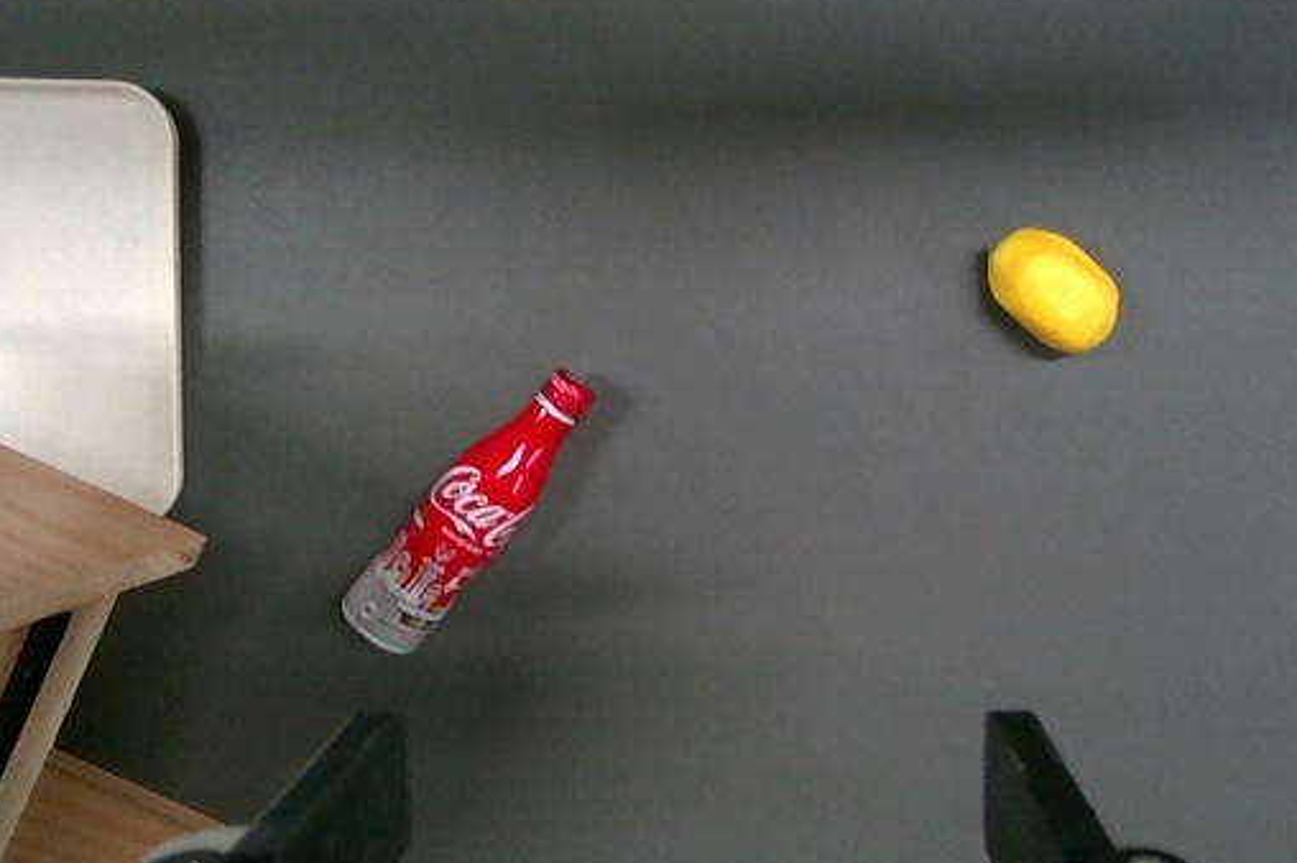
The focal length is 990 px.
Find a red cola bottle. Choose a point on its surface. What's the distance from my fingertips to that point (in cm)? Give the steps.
Where the fingertips would meet: at (685, 729), depth ≈ 15.5 cm
Red cola bottle: at (463, 519), depth ≈ 55.7 cm
Forward = object depth − fingertip depth = 55.7 − 15.5 = 40.2 cm
Right of the fingertips ≈ -15.1 cm
Down from the fingertips ≈ 1.9 cm
Straight-line distance = √(forward² + right² + down²) = √(40.2² + (-15.1)² + 1.9²) = 43.0 cm
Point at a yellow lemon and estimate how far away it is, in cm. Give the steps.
Location: (1053, 289)
Opposite edges: (1001, 240), (1104, 343)
Apparent size = √((1104 − 1001)² + (343 − 240)²) = 146 px
Physical size ≈ 8.3 cm
Distance = focal length × physical size ÷ apparent size = 990 × 8.3 ÷ 146 = 56.3 cm
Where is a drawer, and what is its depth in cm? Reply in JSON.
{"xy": [34, 545], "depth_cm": 36.8}
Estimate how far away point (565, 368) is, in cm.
59.8
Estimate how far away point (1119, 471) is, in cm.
60.0
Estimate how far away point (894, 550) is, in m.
0.60
